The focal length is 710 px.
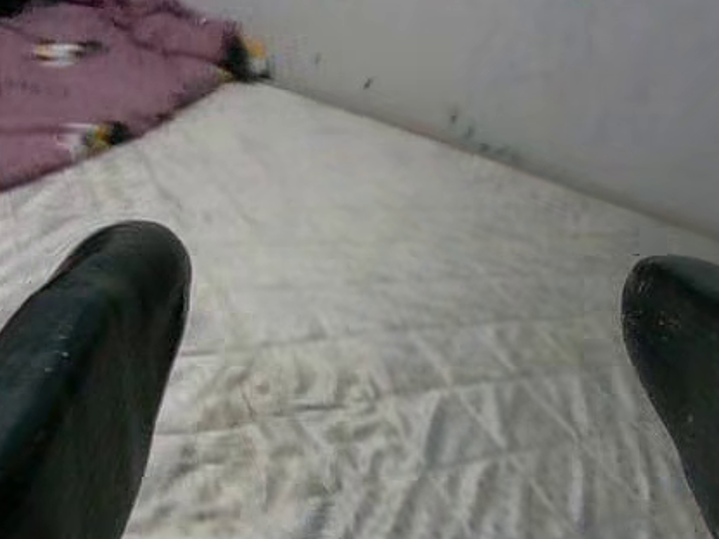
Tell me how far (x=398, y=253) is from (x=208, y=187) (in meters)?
0.283

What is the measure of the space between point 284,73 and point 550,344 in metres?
0.848

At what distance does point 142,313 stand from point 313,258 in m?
0.816

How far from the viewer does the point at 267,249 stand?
88.8cm

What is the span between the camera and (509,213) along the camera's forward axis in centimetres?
116.0

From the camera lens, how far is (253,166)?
1.084 m

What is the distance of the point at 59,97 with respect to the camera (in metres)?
1.055

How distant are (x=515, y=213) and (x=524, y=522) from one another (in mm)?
644

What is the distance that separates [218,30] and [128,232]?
1.332 metres

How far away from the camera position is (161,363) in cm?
9.4

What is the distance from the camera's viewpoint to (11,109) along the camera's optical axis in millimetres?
987

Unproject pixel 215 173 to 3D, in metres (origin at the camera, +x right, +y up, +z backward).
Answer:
(-0.213, 0.142, -1.030)

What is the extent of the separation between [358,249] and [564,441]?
0.364 meters

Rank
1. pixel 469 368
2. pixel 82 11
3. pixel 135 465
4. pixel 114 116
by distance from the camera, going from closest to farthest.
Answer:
1. pixel 135 465
2. pixel 469 368
3. pixel 114 116
4. pixel 82 11

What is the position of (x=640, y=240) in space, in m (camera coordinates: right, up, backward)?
(0.480, 0.049, -1.198)

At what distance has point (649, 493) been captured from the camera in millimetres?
688

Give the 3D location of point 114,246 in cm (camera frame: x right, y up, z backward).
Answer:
(-3.1, 0.3, -9.0)

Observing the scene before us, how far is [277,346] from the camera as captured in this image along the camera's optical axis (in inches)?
28.94

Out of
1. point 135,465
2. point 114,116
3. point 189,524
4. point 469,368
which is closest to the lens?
point 135,465

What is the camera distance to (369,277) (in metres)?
0.892

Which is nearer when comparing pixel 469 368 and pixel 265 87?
pixel 469 368

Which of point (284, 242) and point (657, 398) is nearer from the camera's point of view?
point (657, 398)

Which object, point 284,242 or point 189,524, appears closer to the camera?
point 189,524
